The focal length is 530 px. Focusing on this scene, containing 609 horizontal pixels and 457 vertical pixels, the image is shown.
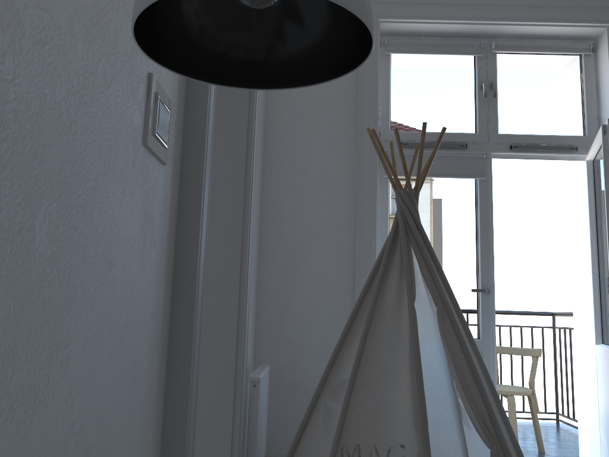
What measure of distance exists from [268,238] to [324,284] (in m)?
0.38

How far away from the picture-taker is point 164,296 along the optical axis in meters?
1.04

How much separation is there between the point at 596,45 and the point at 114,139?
124 inches

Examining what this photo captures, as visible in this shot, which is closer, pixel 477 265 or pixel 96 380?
pixel 96 380

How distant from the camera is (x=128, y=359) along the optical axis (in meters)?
0.84

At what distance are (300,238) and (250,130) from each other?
34.8 inches

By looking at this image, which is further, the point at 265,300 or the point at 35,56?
the point at 265,300

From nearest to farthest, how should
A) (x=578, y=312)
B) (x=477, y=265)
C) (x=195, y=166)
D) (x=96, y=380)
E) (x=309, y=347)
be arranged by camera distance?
(x=96, y=380) < (x=195, y=166) < (x=309, y=347) < (x=477, y=265) < (x=578, y=312)

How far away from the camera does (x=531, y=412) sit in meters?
3.75

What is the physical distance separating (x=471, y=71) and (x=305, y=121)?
102 cm

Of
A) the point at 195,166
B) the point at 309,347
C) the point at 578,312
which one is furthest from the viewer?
the point at 578,312

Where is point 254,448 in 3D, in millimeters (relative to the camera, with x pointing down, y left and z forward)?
(822, 191, 2006)

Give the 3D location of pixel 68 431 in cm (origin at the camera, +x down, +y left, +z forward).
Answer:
(24, 29, 64)

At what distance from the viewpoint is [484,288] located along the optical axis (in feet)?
9.35

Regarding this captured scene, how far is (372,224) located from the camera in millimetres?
2750

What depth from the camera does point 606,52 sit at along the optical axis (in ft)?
9.60

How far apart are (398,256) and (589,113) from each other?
1736 mm

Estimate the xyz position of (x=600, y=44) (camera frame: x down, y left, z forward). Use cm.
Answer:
(-106, -168, 298)

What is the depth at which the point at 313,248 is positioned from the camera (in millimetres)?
2773

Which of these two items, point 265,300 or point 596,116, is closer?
point 265,300

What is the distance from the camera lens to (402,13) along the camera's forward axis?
2930 mm

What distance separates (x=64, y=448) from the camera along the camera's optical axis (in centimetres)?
63

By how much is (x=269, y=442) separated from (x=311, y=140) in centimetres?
158
